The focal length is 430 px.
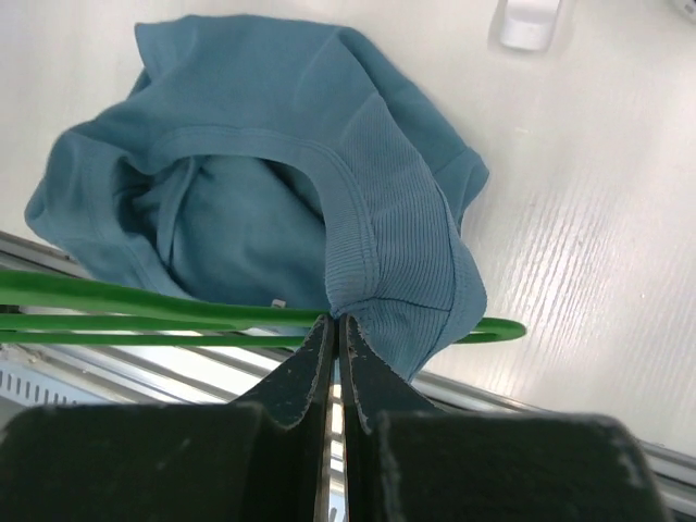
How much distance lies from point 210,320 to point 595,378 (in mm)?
258

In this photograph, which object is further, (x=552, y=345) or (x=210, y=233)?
(x=210, y=233)

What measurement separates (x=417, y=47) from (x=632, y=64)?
13.0 cm

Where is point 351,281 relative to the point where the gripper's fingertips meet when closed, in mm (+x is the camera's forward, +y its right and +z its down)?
(11, 5, -14)

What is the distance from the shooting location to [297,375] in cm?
9.1

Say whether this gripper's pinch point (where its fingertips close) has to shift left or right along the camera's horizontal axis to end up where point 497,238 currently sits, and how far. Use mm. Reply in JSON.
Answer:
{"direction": "right", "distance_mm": 103}

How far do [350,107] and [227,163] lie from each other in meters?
0.093

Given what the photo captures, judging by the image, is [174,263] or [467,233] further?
[174,263]

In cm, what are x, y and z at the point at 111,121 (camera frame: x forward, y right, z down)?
(29.2, -16.4, -9.9)

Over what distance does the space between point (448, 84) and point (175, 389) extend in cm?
32.0

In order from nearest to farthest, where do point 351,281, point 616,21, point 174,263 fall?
point 351,281 → point 616,21 → point 174,263

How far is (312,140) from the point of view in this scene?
0.254 meters

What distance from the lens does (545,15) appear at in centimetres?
24.4

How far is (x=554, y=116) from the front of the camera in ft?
0.874

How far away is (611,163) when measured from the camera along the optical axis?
26.2cm

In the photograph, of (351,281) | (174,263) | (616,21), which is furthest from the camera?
(174,263)

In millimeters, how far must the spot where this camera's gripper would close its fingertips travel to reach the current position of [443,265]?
53

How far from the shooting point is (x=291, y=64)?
0.280 metres

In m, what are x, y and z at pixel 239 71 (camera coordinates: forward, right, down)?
(0.278, -0.071, -0.127)

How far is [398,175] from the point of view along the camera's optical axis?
19.9cm

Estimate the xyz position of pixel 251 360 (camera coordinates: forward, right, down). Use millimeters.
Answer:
(340, -77, 76)

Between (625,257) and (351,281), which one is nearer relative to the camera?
(351,281)

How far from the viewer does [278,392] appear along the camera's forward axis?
0.082 m

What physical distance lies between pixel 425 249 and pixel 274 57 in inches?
7.39

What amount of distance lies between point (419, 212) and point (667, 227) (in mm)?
183

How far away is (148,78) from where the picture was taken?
12.55 inches

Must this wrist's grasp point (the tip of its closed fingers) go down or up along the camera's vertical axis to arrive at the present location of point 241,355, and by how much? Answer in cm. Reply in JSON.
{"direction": "down", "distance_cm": 5.2}
